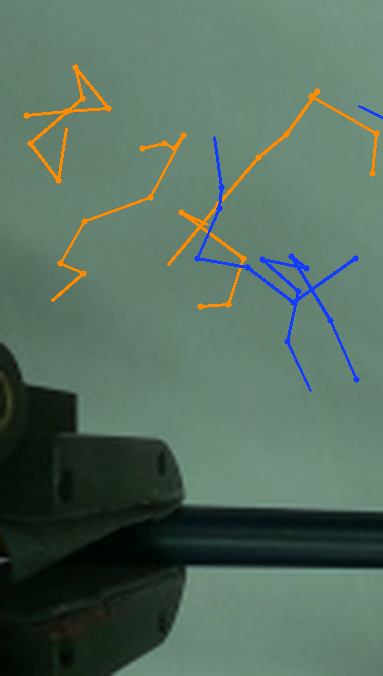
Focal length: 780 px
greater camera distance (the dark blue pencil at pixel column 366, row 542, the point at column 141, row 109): The point at column 141, row 109.
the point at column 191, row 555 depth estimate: 8.8 centimetres.
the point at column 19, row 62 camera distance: 15.7 centimetres.
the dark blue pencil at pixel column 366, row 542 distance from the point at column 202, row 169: 9.7 centimetres.
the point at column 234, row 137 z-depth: 16.8 centimetres.
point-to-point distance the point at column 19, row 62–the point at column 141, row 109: 2.5 centimetres.
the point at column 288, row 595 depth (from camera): 16.8 centimetres.
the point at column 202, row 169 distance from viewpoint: 16.6 centimetres.
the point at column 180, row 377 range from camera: 16.3 centimetres.
